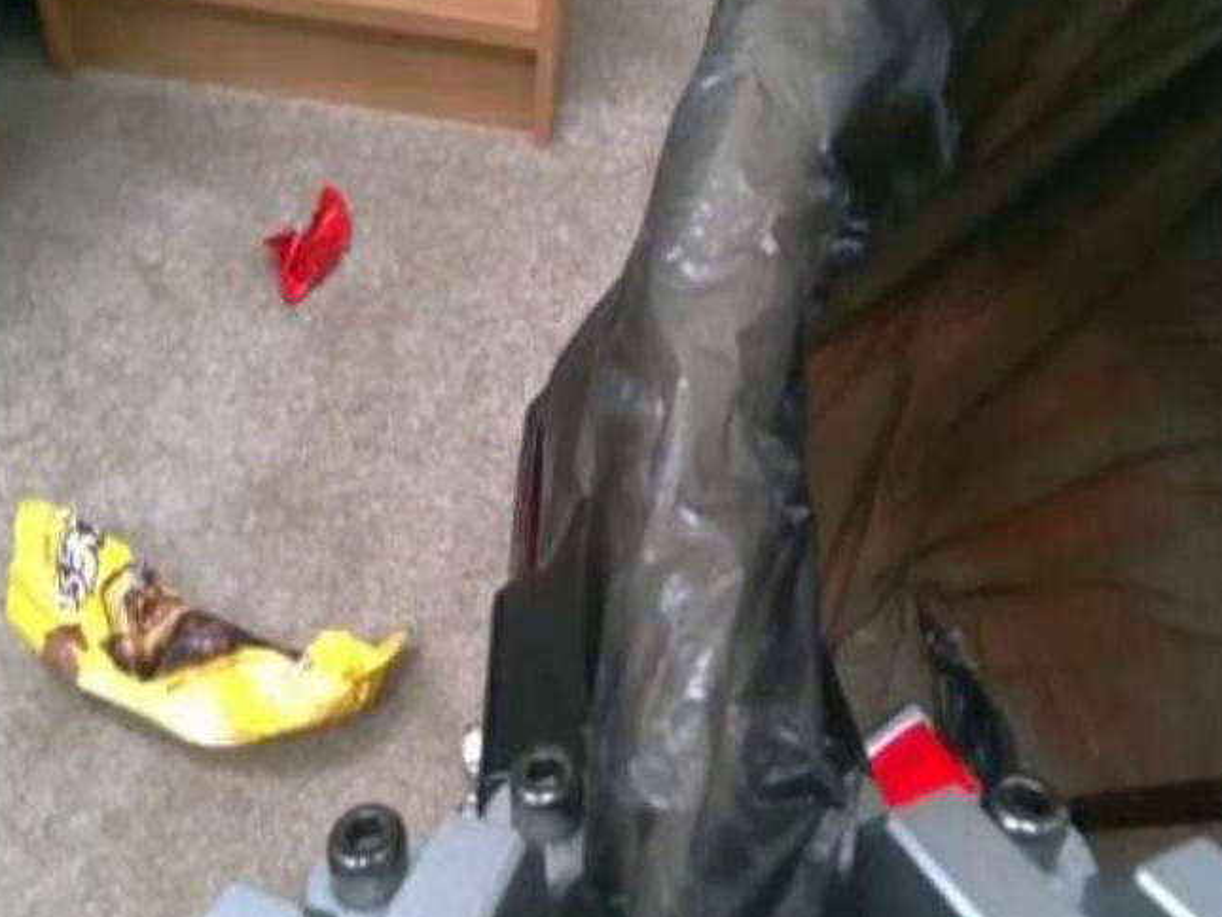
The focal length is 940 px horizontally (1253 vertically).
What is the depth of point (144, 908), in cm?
38.8
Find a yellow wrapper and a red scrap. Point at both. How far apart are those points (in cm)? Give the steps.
Yellow wrapper: at (196, 650), depth ≈ 42.0 cm
Red scrap: at (305, 241), depth ≈ 63.5 cm
Gap across the image ≈ 18.8 cm
Depth gap = 63.5 - 42.0 = 21.5 cm
Straight-line distance = √(gap across the image² + depth gap²) = √(18.8² + 21.5²) = 28.6 cm
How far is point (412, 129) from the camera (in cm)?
72.9
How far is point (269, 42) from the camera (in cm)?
72.3
